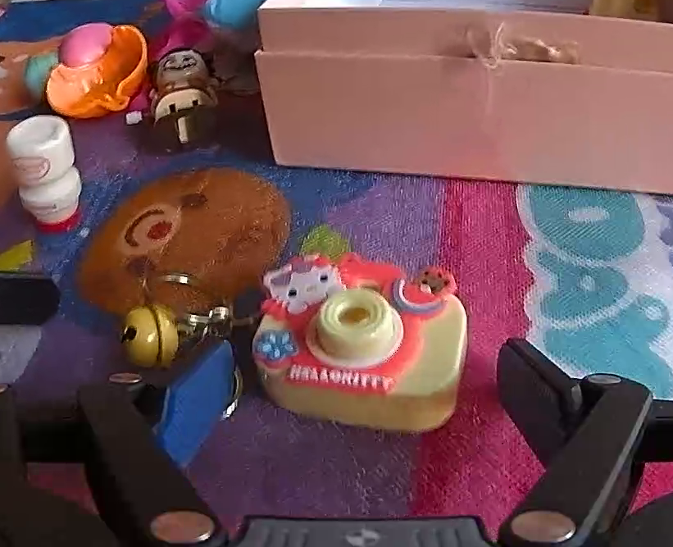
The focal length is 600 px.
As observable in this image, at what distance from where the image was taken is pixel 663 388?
15.4 cm

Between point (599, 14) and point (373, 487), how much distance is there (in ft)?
0.960

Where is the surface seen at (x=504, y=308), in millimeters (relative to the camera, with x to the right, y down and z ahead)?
(52, 12, 185)

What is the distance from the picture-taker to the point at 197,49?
1.009 feet

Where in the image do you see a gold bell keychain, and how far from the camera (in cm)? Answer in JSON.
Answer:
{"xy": [156, 332], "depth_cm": 16.4}

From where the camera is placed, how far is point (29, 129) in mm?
211

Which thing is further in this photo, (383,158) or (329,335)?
(383,158)

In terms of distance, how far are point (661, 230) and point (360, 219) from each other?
11.2cm

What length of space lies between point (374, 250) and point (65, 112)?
0.191 meters

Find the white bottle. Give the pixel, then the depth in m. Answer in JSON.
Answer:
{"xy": [46, 173], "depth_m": 0.211}

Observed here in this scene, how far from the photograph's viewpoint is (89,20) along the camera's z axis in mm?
436

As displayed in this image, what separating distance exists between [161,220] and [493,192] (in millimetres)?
130

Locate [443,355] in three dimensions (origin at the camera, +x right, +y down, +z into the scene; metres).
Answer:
(0.026, 0.020, 0.148)

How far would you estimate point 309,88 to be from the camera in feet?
0.724

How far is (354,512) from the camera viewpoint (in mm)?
144

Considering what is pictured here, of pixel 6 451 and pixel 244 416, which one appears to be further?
pixel 244 416

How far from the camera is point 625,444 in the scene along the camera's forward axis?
73 mm

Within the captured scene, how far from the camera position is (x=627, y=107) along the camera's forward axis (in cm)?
19.1

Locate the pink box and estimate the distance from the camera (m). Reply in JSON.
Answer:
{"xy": [518, 115], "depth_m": 0.205}

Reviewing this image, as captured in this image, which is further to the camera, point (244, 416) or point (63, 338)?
point (63, 338)
